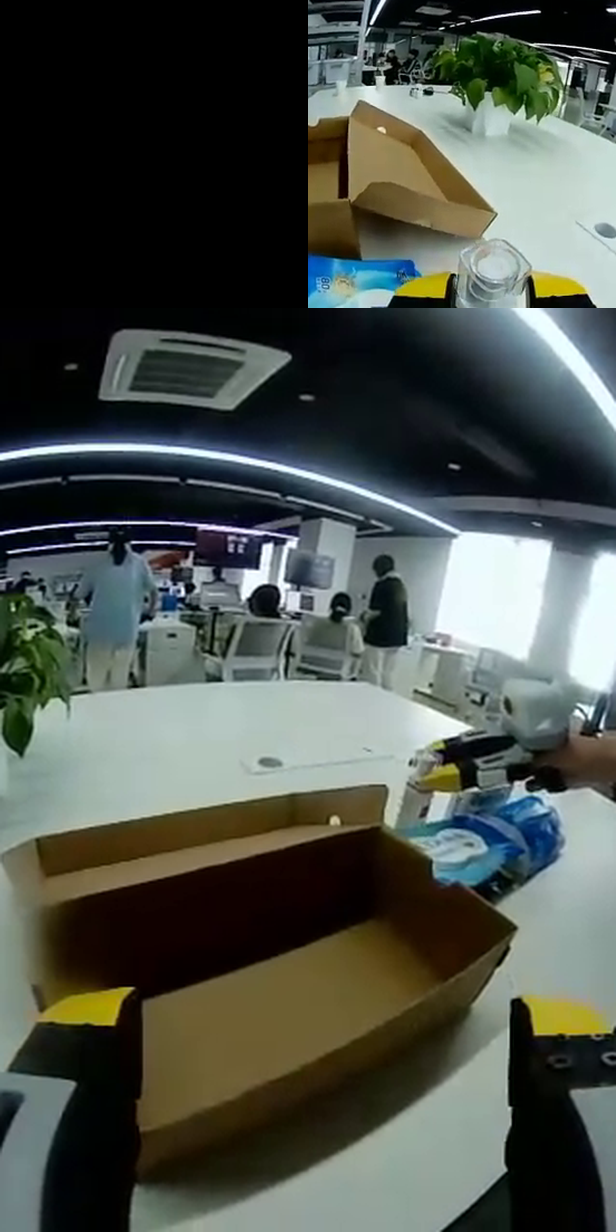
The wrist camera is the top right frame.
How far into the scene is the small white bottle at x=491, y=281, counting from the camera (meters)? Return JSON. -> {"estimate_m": 0.084}
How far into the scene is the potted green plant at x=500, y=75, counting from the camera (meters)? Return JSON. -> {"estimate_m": 0.560}
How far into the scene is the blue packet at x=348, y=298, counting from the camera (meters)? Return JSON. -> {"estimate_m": 0.137}
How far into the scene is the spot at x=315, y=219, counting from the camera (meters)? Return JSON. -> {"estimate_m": 0.164}
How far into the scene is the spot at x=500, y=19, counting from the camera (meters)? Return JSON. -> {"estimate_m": 5.521}
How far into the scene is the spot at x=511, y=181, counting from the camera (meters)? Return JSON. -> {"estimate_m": 0.425}
